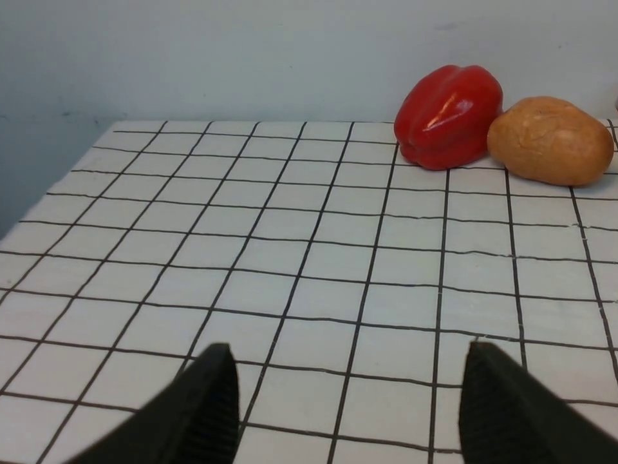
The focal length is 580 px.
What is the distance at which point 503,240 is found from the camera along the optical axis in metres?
0.401

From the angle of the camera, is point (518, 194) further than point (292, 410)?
Yes

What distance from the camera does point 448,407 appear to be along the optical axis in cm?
29.1

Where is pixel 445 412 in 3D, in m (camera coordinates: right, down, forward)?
(0.068, 0.091, 0.289)

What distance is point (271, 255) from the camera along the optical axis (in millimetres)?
408

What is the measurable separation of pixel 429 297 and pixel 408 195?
0.120 m

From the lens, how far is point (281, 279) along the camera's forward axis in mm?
385

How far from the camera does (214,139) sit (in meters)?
0.565

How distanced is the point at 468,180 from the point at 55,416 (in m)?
0.337

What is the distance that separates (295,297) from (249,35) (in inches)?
11.39

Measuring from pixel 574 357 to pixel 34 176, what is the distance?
615 millimetres

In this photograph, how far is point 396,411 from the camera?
292 mm

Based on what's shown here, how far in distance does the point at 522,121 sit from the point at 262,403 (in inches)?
11.27

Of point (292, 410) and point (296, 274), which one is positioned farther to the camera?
point (296, 274)

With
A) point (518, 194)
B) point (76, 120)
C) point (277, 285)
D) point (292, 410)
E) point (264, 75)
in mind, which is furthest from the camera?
point (76, 120)

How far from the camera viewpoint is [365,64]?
54.4 centimetres

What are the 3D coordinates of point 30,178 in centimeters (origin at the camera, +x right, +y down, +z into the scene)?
(-32.2, -6.2, 69.6)

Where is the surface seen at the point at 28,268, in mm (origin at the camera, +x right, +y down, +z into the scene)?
(-196, 26, 418)

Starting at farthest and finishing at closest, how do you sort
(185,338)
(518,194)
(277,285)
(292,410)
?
1. (518,194)
2. (277,285)
3. (185,338)
4. (292,410)

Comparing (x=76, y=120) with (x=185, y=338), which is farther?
(x=76, y=120)

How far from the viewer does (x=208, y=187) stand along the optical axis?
1.616ft

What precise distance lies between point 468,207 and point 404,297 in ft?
0.376

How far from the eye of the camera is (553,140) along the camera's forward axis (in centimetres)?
42.2
